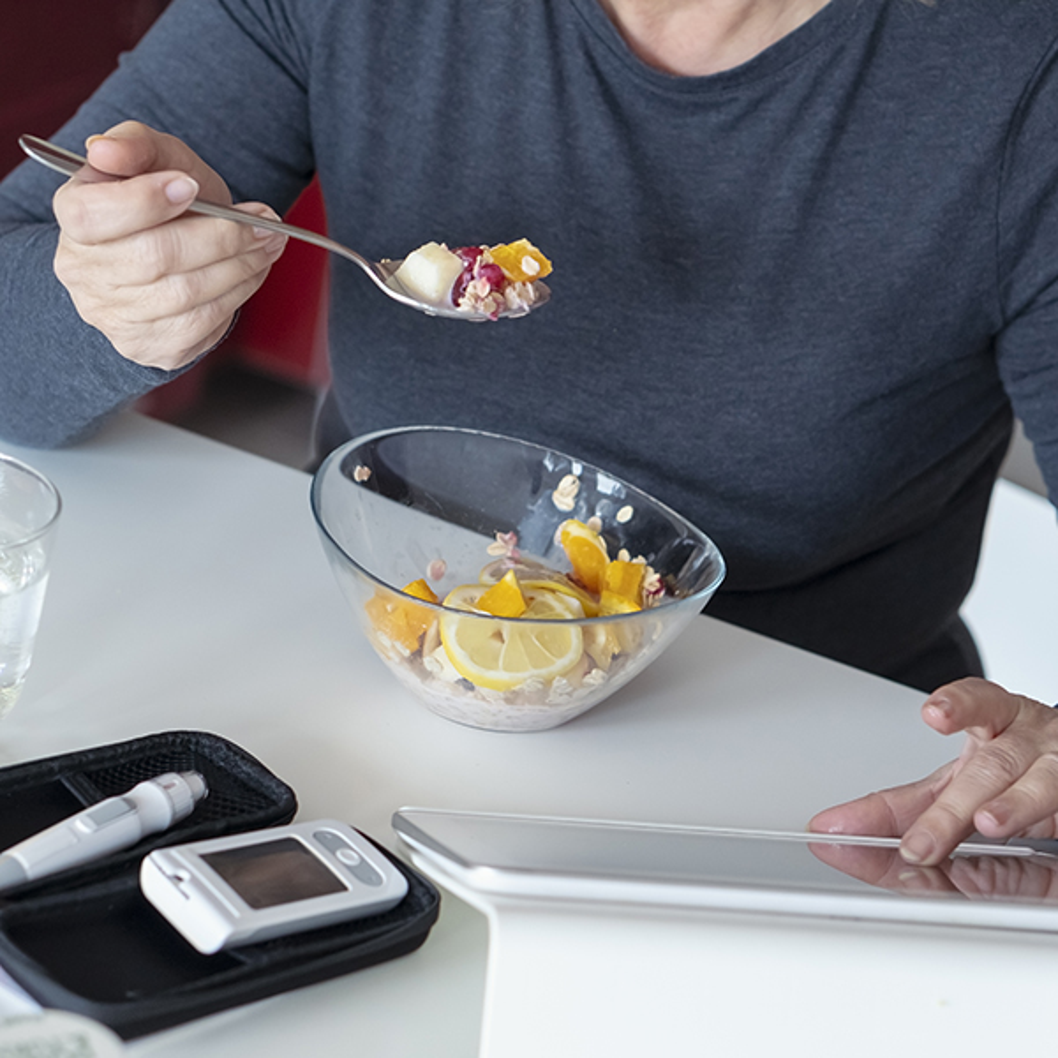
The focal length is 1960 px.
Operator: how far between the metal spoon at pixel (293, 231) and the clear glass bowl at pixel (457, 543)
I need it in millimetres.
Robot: 150 mm
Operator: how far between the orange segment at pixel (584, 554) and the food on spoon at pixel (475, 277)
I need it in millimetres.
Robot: 122 mm
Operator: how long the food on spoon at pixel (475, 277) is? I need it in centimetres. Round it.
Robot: 6 cm
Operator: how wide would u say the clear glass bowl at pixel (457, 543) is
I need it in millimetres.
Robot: 157 mm
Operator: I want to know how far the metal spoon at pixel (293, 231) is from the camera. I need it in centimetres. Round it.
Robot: 73 cm
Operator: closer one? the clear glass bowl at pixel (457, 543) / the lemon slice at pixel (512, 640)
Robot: the lemon slice
